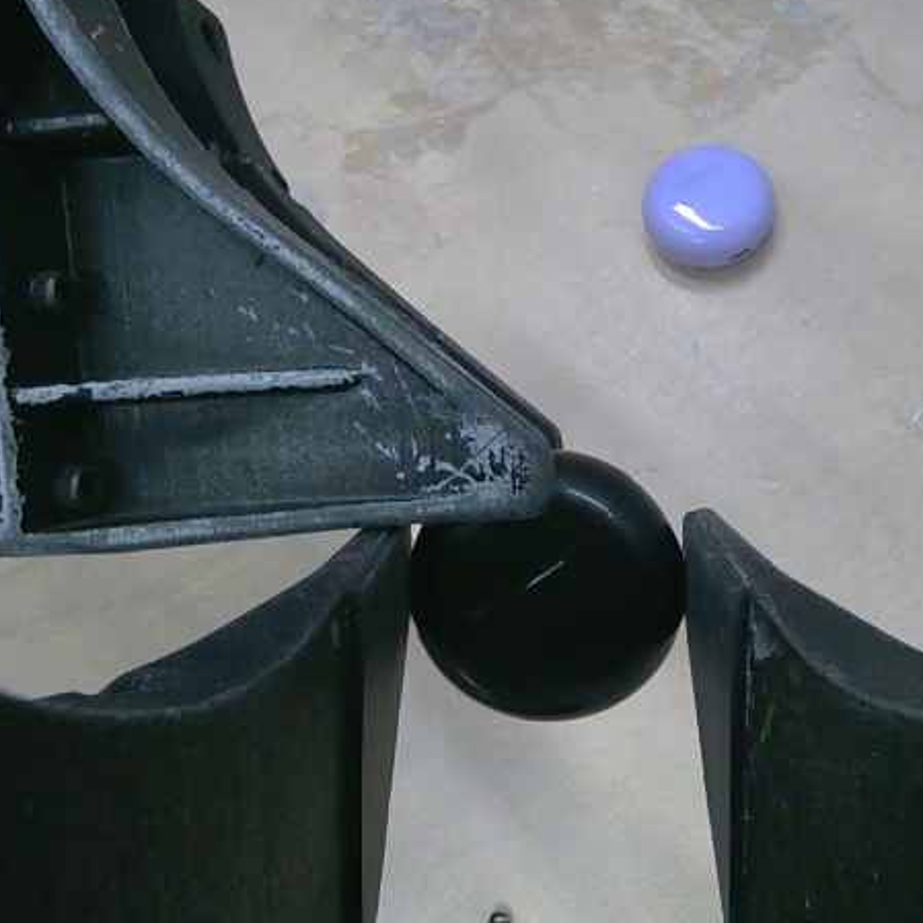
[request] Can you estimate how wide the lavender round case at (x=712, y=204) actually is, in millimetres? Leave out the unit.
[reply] 49
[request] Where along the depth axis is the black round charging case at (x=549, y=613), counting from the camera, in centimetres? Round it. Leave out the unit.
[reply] 13
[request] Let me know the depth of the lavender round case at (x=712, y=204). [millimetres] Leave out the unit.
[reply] 299
